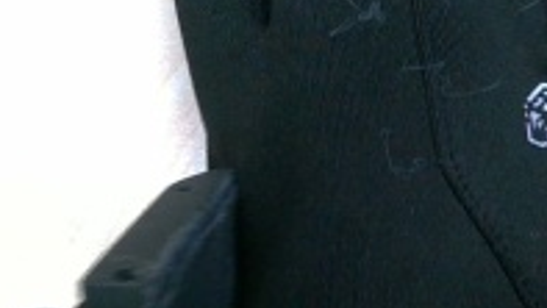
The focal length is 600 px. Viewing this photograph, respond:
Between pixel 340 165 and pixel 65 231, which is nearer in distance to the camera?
pixel 340 165

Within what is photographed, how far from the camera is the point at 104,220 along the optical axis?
122mm

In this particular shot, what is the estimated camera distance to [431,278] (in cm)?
8.3

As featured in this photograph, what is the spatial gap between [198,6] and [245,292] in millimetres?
46

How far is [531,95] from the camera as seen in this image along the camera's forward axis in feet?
0.294

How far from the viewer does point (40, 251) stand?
0.398 feet

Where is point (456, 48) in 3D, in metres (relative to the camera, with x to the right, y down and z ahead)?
(0.028, -0.016, 0.089)

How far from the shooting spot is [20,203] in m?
0.125

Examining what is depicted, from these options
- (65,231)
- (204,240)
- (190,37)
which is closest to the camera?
(204,240)

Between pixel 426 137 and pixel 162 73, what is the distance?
0.209 ft

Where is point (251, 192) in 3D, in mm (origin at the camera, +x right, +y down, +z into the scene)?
(-3, 6, 93)

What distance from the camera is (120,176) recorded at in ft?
0.407

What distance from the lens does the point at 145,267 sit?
0.070 metres

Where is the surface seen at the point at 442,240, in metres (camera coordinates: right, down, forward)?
(0.024, 0.012, 0.084)

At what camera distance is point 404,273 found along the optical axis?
0.274 feet

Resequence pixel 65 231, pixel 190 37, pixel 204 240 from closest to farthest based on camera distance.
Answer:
1. pixel 204 240
2. pixel 190 37
3. pixel 65 231

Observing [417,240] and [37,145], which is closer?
[417,240]

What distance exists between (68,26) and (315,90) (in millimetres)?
69

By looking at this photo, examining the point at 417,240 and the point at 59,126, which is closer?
the point at 417,240

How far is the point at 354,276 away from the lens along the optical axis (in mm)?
85
